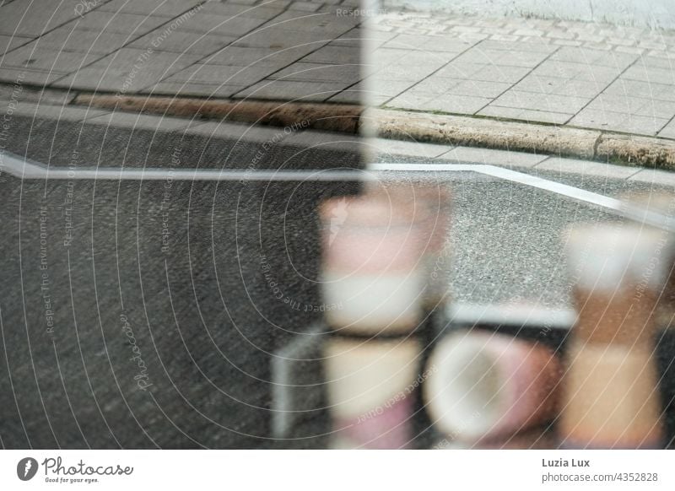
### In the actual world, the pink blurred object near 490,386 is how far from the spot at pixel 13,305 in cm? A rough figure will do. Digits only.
35

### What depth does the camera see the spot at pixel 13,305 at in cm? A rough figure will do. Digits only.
90

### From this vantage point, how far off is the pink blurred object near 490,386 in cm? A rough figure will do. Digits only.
92

